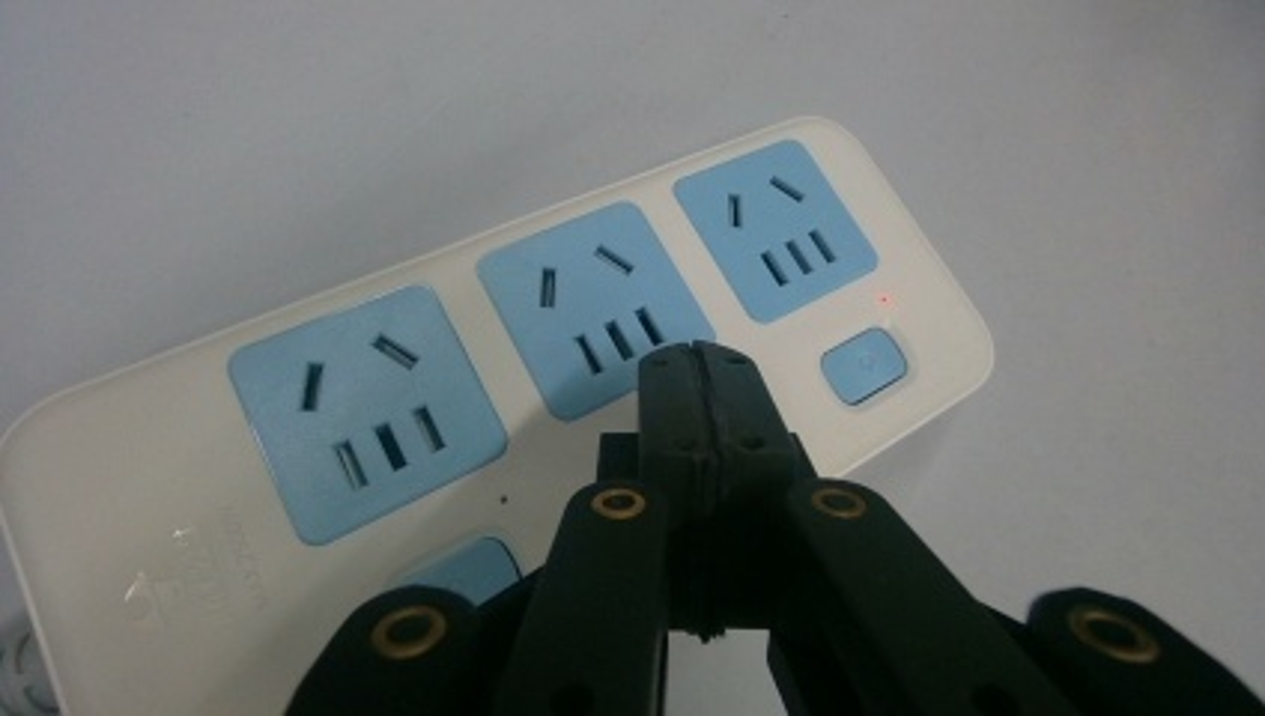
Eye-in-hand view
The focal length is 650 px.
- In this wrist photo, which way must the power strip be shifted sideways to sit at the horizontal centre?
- right
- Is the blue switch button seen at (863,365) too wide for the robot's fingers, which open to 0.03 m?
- no
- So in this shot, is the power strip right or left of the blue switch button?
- left
